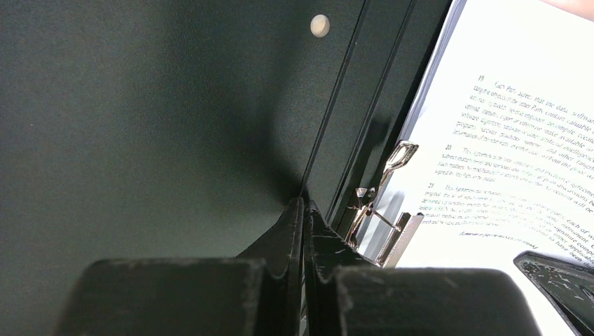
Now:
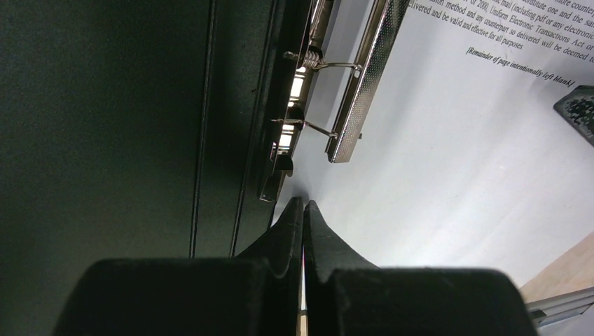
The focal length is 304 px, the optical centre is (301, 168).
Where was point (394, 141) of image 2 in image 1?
hidden
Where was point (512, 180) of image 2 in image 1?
hidden
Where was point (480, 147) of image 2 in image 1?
hidden
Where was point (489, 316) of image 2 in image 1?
on the gripper
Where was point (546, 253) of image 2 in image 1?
out of view
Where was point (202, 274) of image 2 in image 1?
on the gripper
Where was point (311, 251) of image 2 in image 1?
on the gripper
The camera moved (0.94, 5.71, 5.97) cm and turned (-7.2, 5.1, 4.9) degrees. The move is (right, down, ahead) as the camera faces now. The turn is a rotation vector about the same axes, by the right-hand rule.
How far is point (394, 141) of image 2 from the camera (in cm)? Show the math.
Same point in image 1: hidden, so can't triangulate
Depth by eye ≈ 14.9 cm
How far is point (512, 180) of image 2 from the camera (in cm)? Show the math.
Same point in image 1: hidden, so can't triangulate
Depth by eye ≈ 21.0 cm
